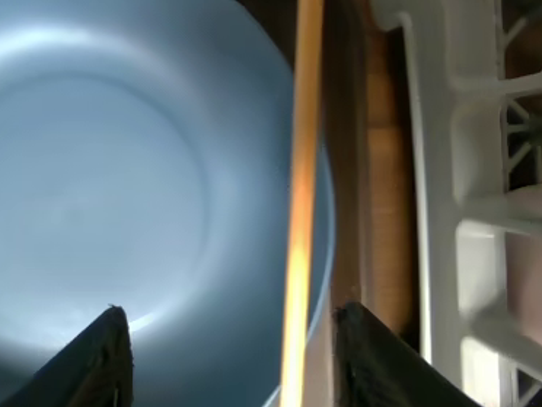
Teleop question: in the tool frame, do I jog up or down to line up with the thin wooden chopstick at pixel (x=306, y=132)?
up
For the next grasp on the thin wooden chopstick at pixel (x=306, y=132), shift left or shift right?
right
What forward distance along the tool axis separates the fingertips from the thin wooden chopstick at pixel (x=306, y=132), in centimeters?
7.1 cm
